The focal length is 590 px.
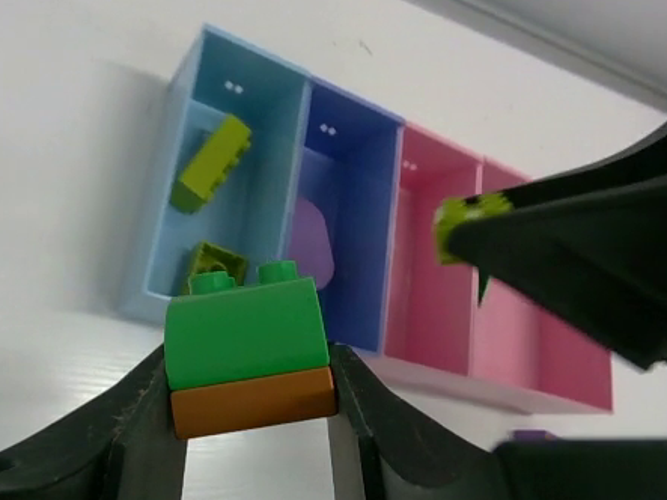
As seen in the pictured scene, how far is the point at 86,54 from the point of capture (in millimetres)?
379

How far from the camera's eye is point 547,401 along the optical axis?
1.458 ft

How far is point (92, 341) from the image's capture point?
0.336m

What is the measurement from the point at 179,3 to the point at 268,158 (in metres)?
0.141

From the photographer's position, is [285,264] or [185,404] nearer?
[185,404]

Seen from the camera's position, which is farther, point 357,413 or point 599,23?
point 599,23

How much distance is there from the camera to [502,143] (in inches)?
23.05

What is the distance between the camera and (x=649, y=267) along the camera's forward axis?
0.210m

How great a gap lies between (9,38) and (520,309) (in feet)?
1.470

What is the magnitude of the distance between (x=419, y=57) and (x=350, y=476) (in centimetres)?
51.2

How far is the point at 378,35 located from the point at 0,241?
36.0cm

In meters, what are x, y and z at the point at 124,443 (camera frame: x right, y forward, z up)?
(-0.030, 0.080, -0.028)

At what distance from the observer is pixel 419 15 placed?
0.567 meters

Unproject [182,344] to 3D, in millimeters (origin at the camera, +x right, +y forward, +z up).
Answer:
(-31, 120, -20)

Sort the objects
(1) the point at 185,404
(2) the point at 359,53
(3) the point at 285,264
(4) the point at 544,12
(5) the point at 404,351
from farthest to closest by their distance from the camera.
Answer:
1. (4) the point at 544,12
2. (2) the point at 359,53
3. (5) the point at 404,351
4. (3) the point at 285,264
5. (1) the point at 185,404

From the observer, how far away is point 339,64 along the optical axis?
19.57 inches

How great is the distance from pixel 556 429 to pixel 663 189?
382mm

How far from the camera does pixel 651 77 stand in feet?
2.655

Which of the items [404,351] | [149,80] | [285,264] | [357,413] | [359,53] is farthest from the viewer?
[359,53]

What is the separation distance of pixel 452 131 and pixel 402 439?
496 millimetres

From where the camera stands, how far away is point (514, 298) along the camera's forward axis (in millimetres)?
536

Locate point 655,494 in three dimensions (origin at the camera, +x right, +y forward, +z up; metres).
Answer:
(0.018, 0.033, -0.013)

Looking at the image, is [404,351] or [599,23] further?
[599,23]
